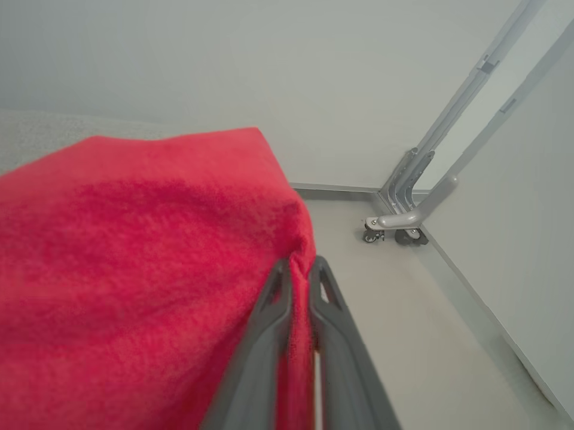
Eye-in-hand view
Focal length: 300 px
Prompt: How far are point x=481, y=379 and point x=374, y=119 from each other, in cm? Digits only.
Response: 65.0

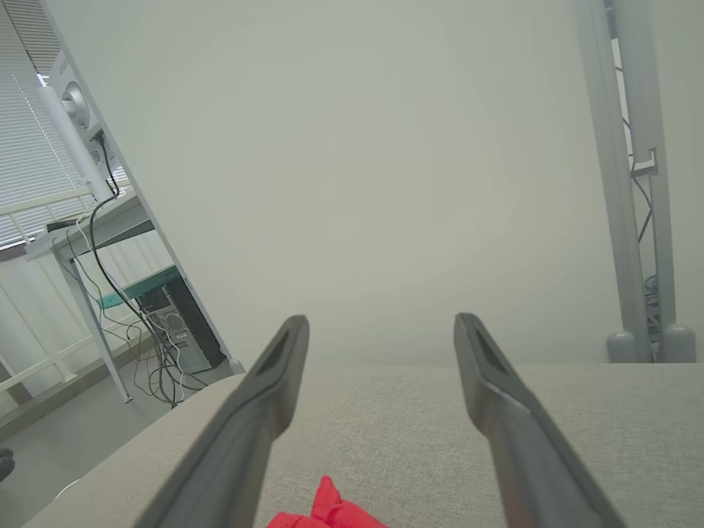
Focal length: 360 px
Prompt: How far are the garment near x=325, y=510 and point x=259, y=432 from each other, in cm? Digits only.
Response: 18.9

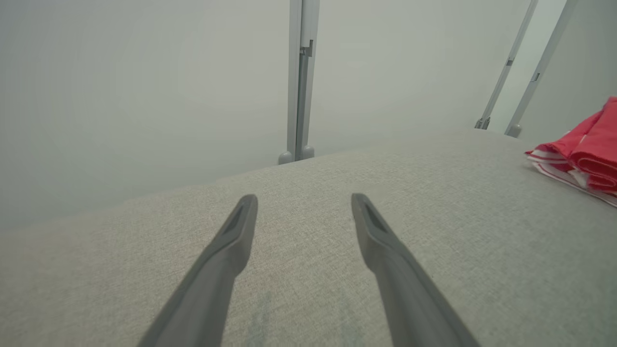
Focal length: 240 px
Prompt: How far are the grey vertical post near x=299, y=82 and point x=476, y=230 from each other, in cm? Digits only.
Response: 50.0

